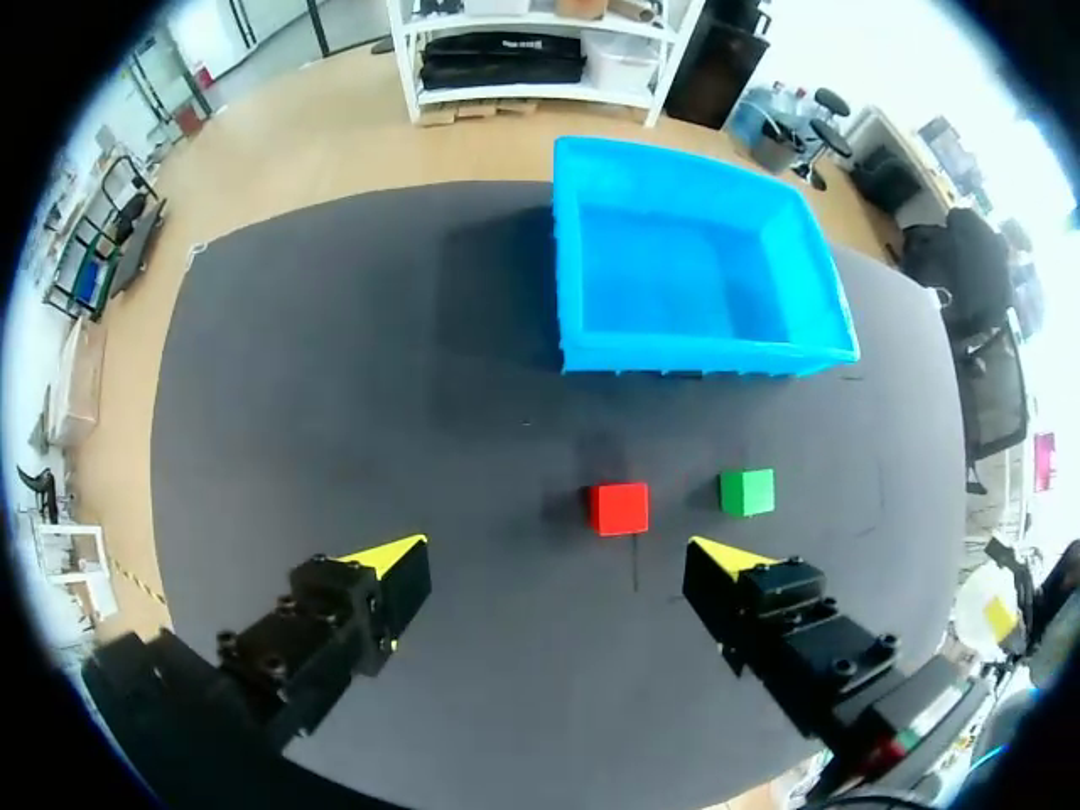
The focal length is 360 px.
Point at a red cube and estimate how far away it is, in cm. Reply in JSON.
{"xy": [618, 505], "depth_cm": 20.0}
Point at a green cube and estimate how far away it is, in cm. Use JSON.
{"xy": [746, 493], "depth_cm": 20.8}
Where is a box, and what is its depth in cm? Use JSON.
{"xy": [692, 280], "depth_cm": 26.1}
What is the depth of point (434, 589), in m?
0.207
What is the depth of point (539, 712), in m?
0.194
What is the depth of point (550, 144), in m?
1.152
